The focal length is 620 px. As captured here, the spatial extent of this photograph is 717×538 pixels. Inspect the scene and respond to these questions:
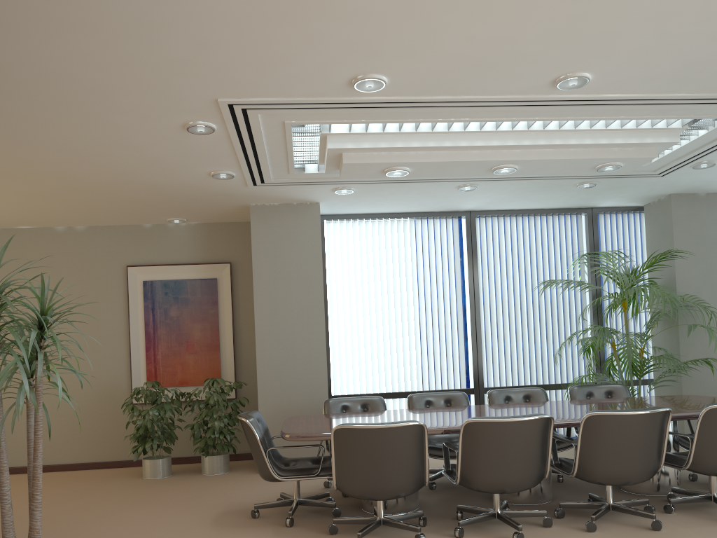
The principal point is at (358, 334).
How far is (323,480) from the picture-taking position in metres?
6.43

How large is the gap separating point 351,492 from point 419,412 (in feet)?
5.08

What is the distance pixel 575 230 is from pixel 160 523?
616cm

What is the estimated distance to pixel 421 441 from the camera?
4182 mm

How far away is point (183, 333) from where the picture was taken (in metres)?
7.77

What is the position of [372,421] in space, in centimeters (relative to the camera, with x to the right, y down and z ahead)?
(12, 71, 507)

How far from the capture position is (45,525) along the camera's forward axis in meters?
5.16

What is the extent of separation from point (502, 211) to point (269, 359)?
3.53 meters

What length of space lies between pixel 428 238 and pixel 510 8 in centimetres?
482

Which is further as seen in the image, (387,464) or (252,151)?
(252,151)

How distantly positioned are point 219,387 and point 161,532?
3.15 m

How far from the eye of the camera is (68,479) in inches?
280

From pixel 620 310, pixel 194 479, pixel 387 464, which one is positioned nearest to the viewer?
pixel 387 464

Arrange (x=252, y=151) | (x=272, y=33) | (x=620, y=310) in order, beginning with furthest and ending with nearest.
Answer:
(x=620, y=310) > (x=252, y=151) > (x=272, y=33)

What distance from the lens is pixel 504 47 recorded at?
354 cm

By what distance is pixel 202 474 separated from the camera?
7.03 metres

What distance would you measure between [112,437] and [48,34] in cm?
554

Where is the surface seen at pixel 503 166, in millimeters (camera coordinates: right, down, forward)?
(1238, -1434, 5263)

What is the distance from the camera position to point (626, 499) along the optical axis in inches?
202

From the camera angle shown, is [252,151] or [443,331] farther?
[443,331]

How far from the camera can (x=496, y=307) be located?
8.04 metres

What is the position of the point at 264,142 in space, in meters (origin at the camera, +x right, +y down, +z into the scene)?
(-0.76, -1.54, 4.96)

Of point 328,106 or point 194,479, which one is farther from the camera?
point 194,479
